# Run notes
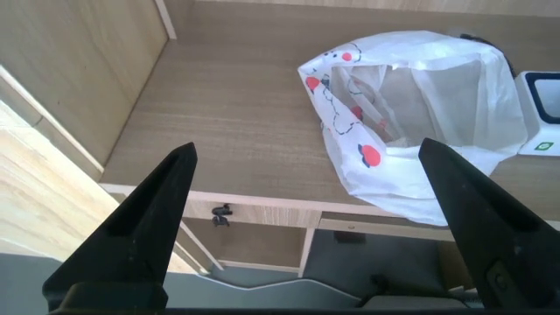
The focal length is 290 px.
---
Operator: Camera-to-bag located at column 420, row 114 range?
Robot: 45.1 cm.
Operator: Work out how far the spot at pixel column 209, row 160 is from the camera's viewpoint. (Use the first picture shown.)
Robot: 40.5 cm.
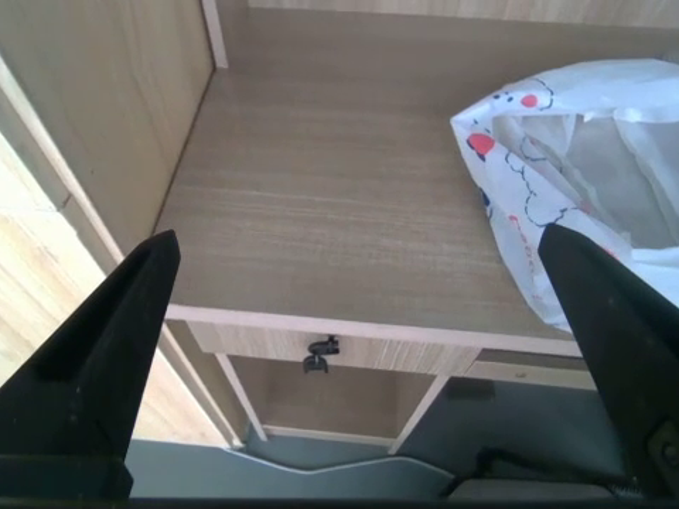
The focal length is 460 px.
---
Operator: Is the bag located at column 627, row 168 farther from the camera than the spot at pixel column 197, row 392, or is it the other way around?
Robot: The spot at pixel column 197, row 392.
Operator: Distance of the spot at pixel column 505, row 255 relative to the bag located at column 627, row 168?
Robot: 19.3 cm.
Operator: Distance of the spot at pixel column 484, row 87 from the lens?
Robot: 55.9 cm.
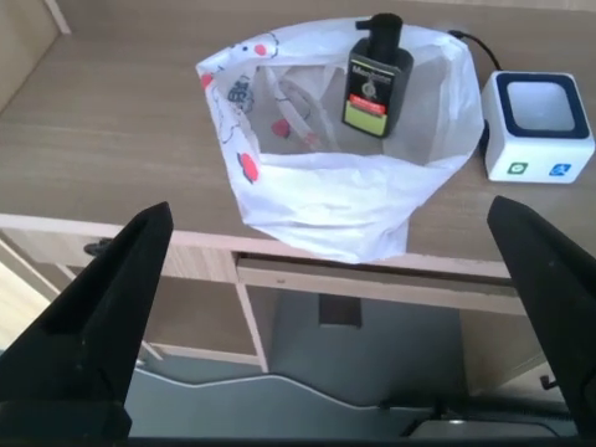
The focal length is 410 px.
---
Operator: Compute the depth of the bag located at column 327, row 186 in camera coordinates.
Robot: 33.5 cm.
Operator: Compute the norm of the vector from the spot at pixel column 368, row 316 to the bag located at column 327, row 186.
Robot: 80.3 cm.
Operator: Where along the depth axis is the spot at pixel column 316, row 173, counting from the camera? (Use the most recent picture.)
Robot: 32.9 cm.
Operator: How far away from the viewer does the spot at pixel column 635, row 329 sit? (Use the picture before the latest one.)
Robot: 9.3 cm.
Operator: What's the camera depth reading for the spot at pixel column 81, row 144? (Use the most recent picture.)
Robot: 47.1 cm.
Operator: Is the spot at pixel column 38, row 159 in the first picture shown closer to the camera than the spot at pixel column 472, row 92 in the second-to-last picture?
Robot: Yes.
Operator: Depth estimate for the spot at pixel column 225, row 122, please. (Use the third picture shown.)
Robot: 37.5 cm.
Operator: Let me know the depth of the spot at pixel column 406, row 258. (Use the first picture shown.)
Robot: 99.9 cm.
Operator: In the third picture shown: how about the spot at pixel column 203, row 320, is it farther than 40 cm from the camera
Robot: Yes.
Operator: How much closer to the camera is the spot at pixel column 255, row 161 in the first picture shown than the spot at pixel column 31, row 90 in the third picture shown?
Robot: 12.1 cm.
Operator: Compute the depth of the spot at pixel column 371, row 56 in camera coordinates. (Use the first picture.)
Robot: 40.9 cm.
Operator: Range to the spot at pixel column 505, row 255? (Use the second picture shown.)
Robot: 40.4 cm.
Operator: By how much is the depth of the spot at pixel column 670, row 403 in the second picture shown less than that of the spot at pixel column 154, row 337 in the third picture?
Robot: 83.6 cm.
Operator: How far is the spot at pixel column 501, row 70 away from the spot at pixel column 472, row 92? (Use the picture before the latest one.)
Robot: 6.2 cm.
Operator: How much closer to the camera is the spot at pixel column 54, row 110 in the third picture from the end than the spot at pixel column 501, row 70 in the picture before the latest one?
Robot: 26.3 cm.
